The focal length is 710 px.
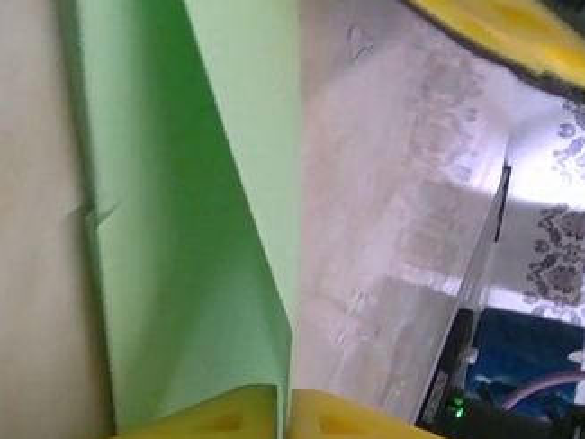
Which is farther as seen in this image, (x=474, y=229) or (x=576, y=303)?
(x=576, y=303)

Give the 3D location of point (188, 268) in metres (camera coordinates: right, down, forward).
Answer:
(-0.013, 0.006, 0.086)

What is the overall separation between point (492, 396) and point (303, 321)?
496mm

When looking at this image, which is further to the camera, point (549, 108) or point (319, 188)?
point (549, 108)

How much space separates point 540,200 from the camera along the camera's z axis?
664mm

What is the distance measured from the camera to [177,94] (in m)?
0.074

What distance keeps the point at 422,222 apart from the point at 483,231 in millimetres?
283

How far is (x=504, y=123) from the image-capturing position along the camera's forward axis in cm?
50.6

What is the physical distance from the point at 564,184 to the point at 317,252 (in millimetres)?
558

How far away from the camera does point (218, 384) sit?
101 mm

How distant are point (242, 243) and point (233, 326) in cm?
1.2

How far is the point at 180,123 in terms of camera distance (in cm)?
7.6

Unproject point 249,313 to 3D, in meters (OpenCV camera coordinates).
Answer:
(-0.006, 0.013, 0.103)

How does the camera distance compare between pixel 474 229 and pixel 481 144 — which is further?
pixel 474 229

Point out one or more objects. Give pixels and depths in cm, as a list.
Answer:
- paper [182,105]: 7.5 cm

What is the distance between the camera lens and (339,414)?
8.4 centimetres

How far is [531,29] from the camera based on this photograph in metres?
0.087

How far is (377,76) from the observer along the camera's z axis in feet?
0.519
